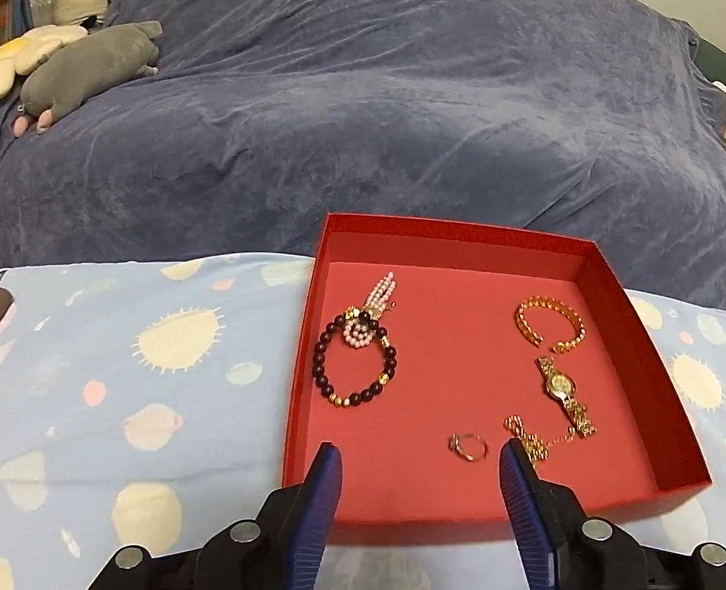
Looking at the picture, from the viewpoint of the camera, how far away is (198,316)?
0.988 ft

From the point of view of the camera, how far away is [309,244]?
2.580ft

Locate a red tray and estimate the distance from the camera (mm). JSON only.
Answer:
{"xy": [490, 516], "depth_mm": 154}

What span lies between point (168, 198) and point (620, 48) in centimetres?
133.9

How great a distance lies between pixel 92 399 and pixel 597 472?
35.2 cm

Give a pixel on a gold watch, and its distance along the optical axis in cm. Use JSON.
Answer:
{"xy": [564, 394], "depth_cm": 25.6}

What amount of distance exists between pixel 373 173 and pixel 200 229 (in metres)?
0.36

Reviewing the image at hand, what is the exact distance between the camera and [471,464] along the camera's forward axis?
225 millimetres

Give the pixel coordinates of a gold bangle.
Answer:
[550,324]

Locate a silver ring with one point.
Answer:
(468,446)

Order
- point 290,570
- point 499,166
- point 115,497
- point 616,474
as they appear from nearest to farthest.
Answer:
point 290,570 → point 115,497 → point 616,474 → point 499,166

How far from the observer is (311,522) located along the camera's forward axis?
0.09 meters

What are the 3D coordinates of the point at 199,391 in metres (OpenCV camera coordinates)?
(-0.110, 0.060, 0.252)

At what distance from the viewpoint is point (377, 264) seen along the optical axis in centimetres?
36.0

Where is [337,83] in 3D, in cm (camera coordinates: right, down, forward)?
(-6.9, -46.6, 81.7)

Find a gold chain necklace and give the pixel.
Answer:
[528,440]

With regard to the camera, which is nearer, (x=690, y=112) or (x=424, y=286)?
(x=424, y=286)

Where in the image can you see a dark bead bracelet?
(355, 364)

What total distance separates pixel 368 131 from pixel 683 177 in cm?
73.4

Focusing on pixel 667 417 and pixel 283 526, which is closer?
pixel 283 526

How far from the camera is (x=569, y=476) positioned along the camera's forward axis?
21.5 cm

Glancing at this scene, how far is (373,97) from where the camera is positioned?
749mm

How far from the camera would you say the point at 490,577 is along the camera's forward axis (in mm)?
171
